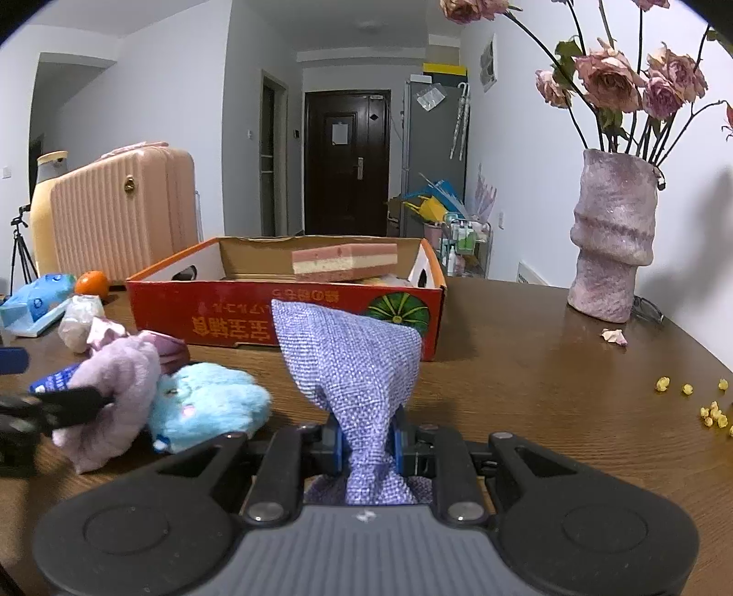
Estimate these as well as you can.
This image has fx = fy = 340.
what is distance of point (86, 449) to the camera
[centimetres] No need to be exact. ~16 cm.
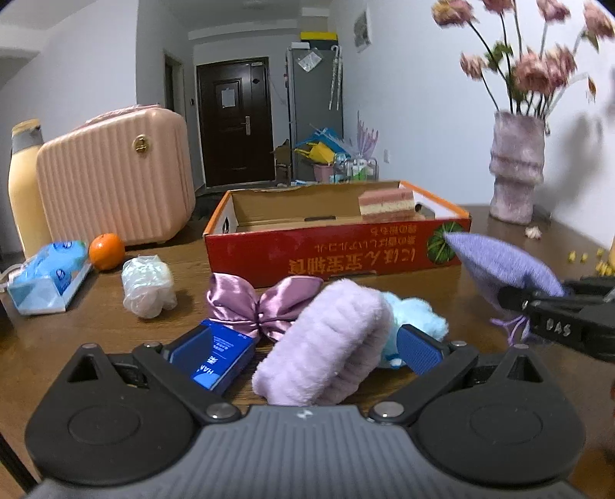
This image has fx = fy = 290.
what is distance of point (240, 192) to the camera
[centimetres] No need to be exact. ~50 cm.
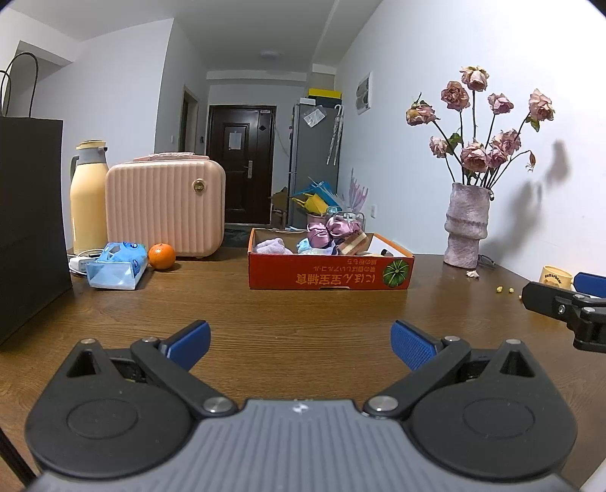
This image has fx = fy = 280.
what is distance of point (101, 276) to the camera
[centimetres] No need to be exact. ~43 cm.
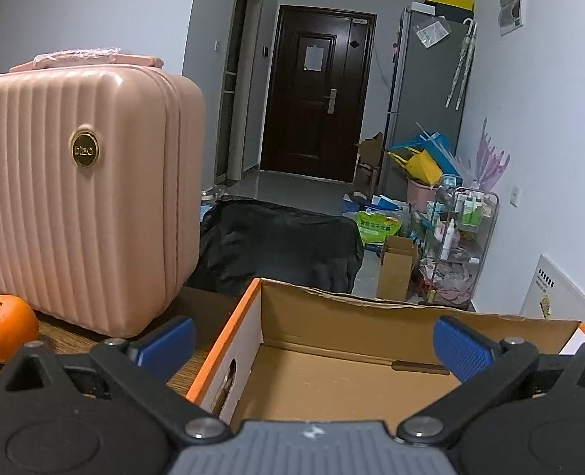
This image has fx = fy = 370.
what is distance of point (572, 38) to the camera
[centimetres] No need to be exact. ~96 cm.
